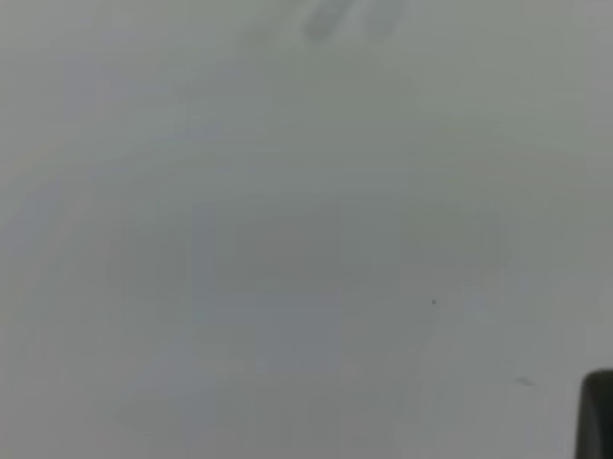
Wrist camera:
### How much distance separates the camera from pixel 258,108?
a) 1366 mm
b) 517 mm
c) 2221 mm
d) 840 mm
b

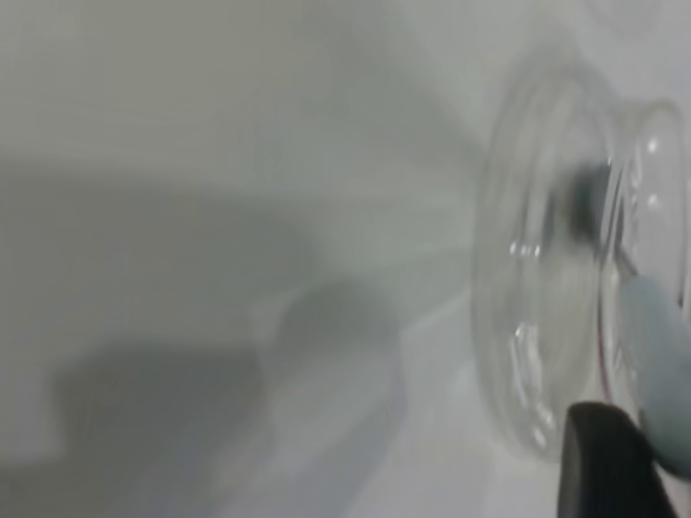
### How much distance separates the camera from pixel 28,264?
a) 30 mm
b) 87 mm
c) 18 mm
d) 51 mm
b

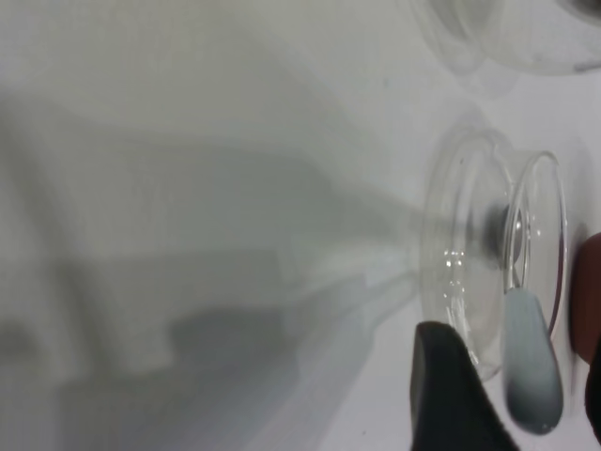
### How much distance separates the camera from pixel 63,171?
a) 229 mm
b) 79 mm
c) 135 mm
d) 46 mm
b

